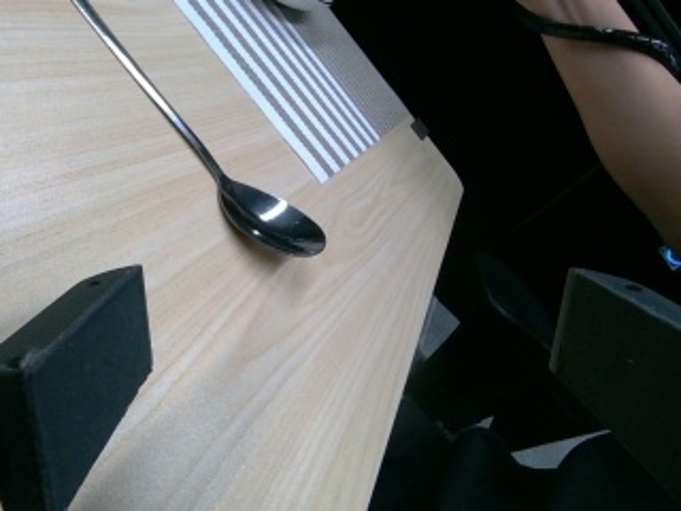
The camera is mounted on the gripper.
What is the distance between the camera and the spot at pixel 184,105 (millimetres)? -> About 206 millimetres from the camera.
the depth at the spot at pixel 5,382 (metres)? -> Roughly 0.052 metres.
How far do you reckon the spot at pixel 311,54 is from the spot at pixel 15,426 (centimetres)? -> About 37.3 centimetres.
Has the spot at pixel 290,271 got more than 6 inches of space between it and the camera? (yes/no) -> yes
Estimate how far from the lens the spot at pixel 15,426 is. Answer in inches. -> The depth is 2.1 inches.
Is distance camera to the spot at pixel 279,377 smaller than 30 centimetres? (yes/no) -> yes
